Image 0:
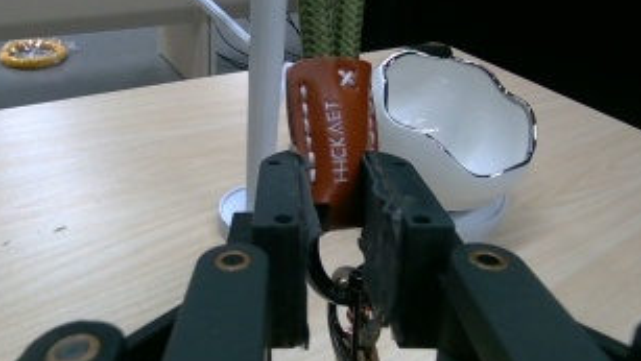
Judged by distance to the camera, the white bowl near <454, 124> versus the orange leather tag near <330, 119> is farther.
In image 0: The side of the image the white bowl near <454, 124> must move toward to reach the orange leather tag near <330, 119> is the left.
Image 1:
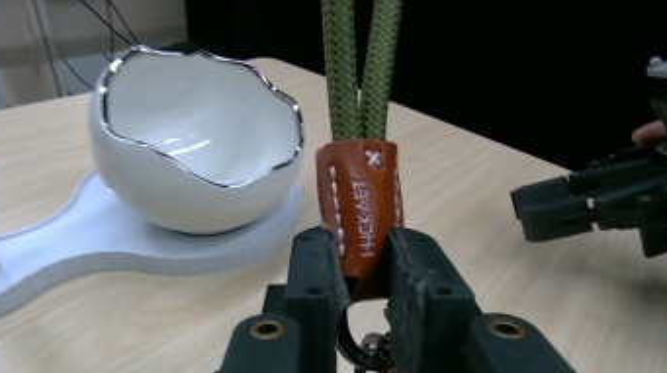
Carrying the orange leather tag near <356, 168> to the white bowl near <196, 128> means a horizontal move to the left in the frame.
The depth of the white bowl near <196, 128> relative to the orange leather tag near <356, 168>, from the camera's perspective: farther.
